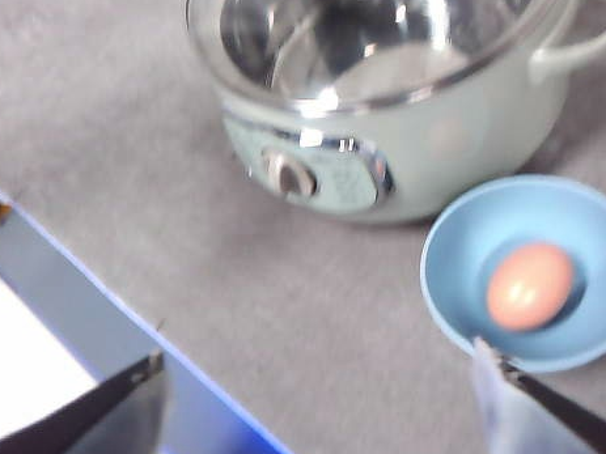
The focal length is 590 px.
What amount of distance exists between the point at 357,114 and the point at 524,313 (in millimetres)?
149

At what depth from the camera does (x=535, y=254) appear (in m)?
0.347

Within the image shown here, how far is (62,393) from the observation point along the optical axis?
1.463 feet

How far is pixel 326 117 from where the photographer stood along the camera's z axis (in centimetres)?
32.8

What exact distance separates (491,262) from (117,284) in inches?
11.40

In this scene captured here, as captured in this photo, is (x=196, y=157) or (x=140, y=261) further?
(x=196, y=157)

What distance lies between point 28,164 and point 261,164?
0.308 m

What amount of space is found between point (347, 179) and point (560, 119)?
18.9 cm

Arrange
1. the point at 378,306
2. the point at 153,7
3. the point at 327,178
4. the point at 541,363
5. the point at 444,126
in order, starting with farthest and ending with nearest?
the point at 153,7
the point at 378,306
the point at 327,178
the point at 444,126
the point at 541,363

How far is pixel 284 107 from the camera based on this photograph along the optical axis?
1.116 ft

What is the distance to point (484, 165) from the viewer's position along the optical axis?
1.214 ft

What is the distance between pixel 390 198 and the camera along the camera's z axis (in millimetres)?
374

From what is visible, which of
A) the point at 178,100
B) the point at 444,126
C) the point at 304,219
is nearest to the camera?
the point at 444,126

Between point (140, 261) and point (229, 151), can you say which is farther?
point (229, 151)

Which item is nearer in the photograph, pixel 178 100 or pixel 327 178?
pixel 327 178

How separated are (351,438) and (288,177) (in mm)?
168

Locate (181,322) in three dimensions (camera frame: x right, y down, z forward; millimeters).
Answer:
(-91, 72, 443)

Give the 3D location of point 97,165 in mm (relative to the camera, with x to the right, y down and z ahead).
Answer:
(-188, -56, 555)

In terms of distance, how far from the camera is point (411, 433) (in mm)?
353

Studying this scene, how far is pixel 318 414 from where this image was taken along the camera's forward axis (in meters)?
0.377

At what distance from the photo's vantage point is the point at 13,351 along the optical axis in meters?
0.479

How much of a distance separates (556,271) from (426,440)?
127 mm

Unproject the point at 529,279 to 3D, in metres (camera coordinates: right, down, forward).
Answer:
(0.132, 0.031, 0.339)
